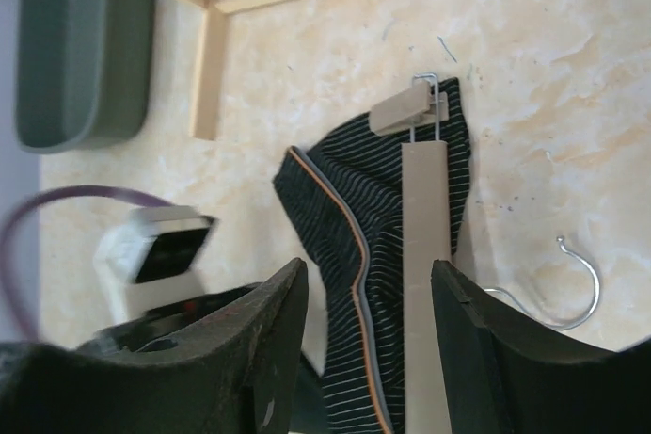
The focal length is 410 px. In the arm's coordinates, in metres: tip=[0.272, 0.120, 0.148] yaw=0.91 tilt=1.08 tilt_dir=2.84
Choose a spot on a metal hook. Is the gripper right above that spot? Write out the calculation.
Metal hook: at (595, 302)
Spot straight below the gripper: (491, 261)
Offset right in the image ~ 0.059 m
Offset up in the image ~ -0.022 m
Image right, in the arm's axes = (cos(yaw), sin(yaw)) = (cos(0.91), sin(0.91)) = (0.614, 0.790)
Image up, in the arm's axes = (-sin(yaw), cos(yaw)) = (-0.790, 0.614)
Move = offset right * image right + offset up * image up = 0.059 * (0.614, 0.790) + (-0.022) * (-0.790, 0.614) = (0.054, 0.033) m
Goal = tip + move = (0.272, 0.120) + (0.054, 0.033) = (0.326, 0.153) m
Distance to move = sqrt(0.054**2 + 0.033**2) = 0.063 m
Lined up (within 0.02 m)? 0.063 >= 0.02, so no
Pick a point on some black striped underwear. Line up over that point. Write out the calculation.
Black striped underwear: at (338, 180)
Spot straight below the gripper: (491, 261)
Offset right in the image ~ -0.117 m
Offset up in the image ~ 0.062 m
Image right, in the arm's axes = (cos(yaw), sin(yaw)) = (cos(0.91), sin(0.91)) = (0.614, 0.790)
Image up, in the arm's axes = (-sin(yaw), cos(yaw)) = (-0.790, 0.614)
Move = offset right * image right + offset up * image up = -0.117 * (0.614, 0.790) + 0.062 * (-0.790, 0.614) = (-0.121, -0.054) m
Goal = tip + move = (0.272, 0.120) + (-0.121, -0.054) = (0.151, 0.066) m
Distance to move = sqrt((-0.121)**2 + (-0.054)**2) = 0.133 m
Lined up to begin with (within 0.02 m)? 0.133 >= 0.02, so no
